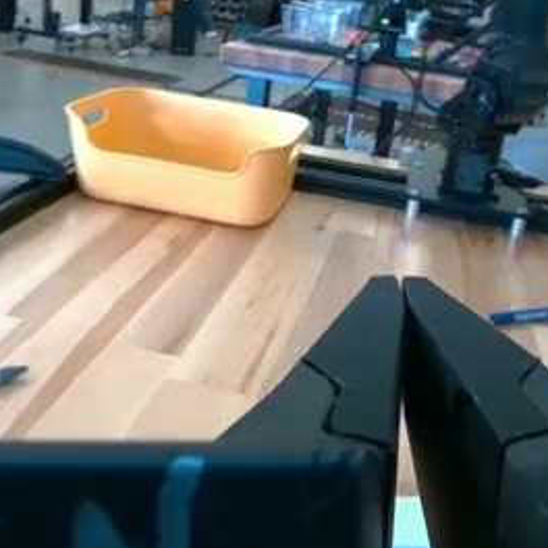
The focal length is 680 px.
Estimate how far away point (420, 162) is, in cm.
77.0
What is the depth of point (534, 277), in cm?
57.6
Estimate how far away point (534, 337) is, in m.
0.475
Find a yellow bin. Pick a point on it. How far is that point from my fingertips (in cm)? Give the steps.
Where the fingertips would meet: pixel (411, 312), depth: about 11.0 cm
Yellow bin: pixel (185, 175), depth: about 57.6 cm
Forward = object depth - fingertip depth = 57.6 - 11.0 = 46.6 cm
Right of the fingertips: about -15.0 cm
Down from the fingertips: about -3.6 cm
Distance = sqrt(forward^2 + right^2 + down^2) = sqrt(46.6^2 + (-15.0)^2 + (-3.6)^2) = 49.1 cm
